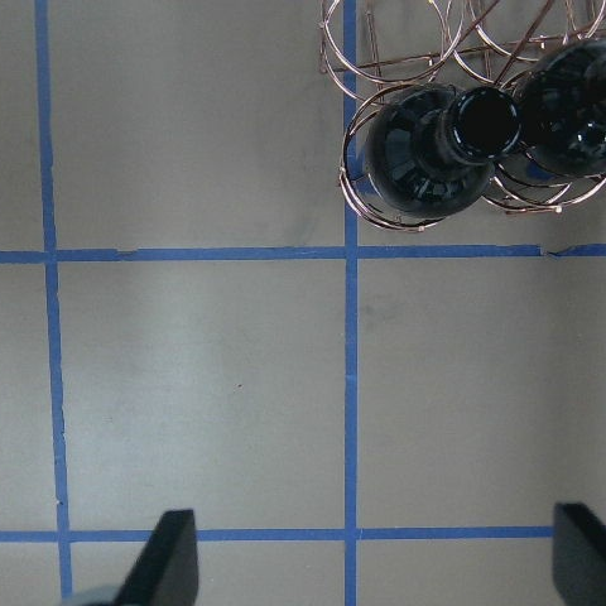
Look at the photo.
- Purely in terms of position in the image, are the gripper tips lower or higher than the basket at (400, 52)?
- Lower.
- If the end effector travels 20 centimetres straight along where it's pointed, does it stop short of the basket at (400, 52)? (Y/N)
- Y.
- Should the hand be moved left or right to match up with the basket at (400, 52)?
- Right.
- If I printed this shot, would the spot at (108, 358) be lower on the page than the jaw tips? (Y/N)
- N.
